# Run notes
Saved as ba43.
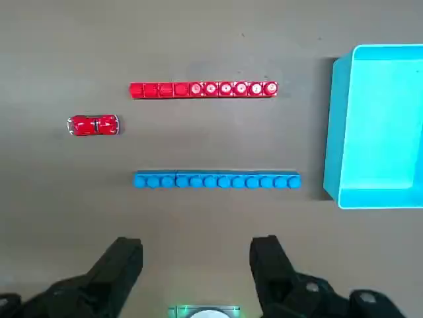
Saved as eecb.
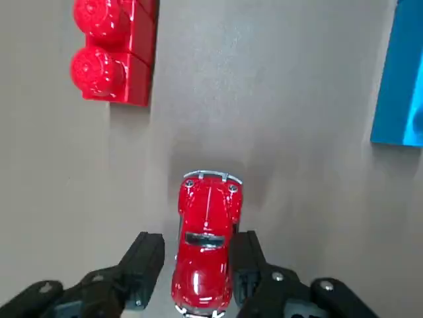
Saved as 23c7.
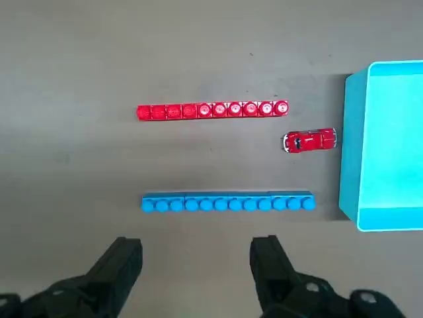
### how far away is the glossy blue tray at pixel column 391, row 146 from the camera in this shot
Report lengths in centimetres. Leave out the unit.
56.4

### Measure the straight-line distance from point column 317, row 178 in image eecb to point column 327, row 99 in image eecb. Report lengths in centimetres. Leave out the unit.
5.9

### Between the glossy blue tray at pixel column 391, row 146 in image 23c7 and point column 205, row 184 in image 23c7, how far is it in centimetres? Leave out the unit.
42.5

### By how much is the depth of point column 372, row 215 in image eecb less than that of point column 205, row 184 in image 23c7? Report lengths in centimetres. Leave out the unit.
39.9

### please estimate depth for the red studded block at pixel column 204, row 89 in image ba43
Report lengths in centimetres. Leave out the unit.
52.8

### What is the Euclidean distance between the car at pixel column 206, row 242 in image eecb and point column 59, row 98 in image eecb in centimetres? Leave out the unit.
16.0

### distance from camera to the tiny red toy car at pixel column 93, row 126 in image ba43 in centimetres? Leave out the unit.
56.2

